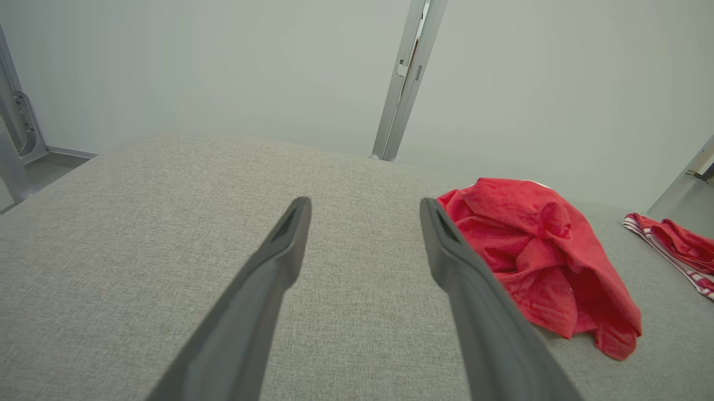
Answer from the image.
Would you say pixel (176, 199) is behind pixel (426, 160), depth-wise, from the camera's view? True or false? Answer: False.
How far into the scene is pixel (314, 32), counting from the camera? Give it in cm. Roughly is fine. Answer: Somewhere near 62 centimetres.
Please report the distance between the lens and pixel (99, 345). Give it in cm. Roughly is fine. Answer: Roughly 16 centimetres.
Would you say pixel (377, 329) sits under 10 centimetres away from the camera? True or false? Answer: False.
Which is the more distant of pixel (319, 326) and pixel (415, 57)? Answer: Pixel (415, 57), by depth.
